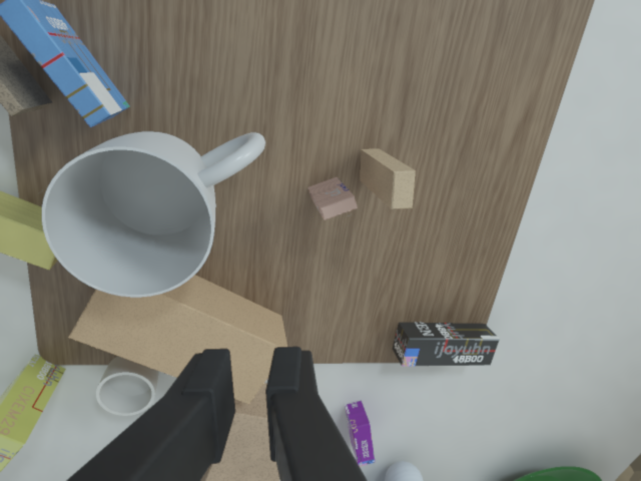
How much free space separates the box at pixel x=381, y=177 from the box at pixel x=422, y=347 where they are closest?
about 0.135 metres

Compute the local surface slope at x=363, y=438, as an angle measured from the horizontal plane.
about 0°

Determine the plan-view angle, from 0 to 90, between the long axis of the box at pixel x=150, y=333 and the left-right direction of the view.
about 35°

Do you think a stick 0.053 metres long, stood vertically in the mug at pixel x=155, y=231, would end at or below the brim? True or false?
true

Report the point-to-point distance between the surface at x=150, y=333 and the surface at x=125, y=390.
about 0.099 metres

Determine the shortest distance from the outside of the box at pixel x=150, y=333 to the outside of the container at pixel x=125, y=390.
about 0.027 metres

